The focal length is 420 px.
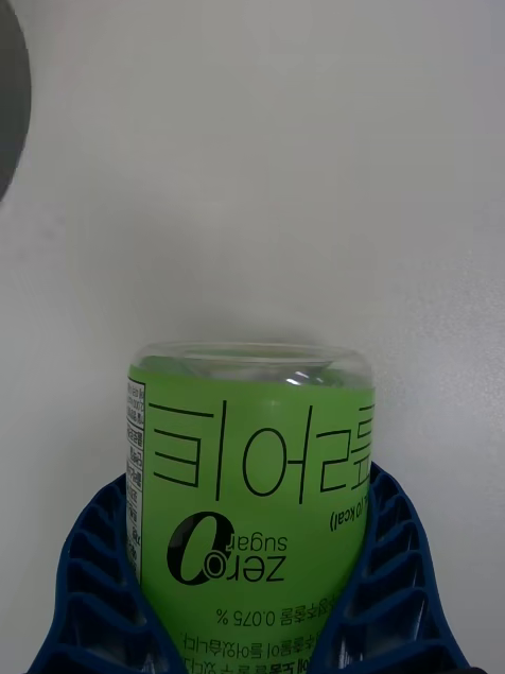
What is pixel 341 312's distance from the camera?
14.7 cm

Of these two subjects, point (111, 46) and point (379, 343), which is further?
point (111, 46)

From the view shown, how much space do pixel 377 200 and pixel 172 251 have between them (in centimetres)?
7.8

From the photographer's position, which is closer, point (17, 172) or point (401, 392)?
point (401, 392)

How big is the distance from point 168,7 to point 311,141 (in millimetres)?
82

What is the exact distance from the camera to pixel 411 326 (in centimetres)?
14.2

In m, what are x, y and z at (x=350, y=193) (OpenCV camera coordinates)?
(0.035, -0.051, 0.148)

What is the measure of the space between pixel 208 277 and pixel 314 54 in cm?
9.1

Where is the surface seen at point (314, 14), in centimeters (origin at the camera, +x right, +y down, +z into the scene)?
(2.3, -12.0, 15.4)

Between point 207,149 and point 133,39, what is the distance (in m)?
0.06

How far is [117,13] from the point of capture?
0.556 feet

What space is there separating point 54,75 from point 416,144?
0.15 meters

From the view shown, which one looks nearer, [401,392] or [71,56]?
[401,392]

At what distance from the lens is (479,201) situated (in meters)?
0.14

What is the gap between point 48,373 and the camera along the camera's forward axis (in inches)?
6.69

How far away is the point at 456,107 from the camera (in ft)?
0.47

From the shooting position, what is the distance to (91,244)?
16.8 cm

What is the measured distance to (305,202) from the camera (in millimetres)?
152

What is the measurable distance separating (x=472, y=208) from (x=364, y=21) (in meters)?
0.08

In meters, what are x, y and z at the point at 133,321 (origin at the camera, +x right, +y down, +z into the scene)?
(-0.047, -0.006, 0.163)

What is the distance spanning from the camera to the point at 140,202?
0.17m
